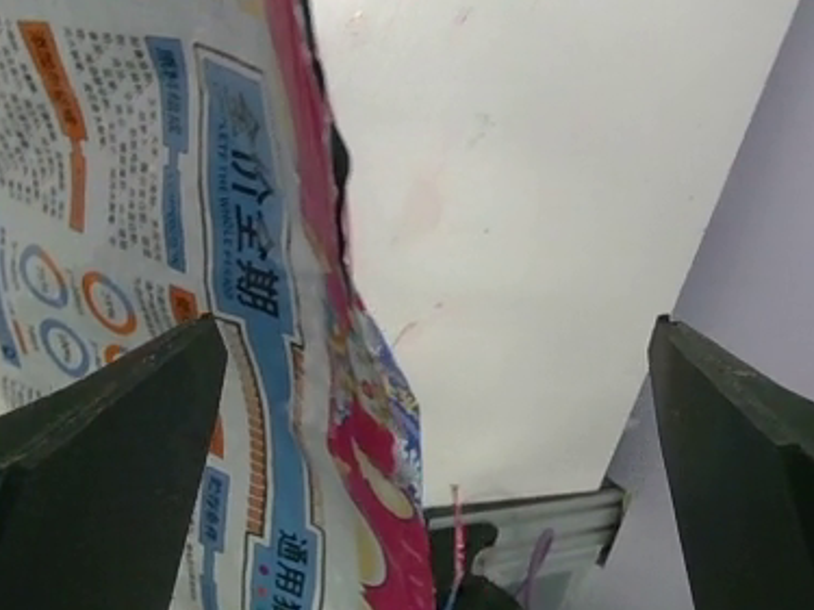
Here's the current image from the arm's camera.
The gap between the jaw tips and the bag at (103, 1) is about 5.8 in.
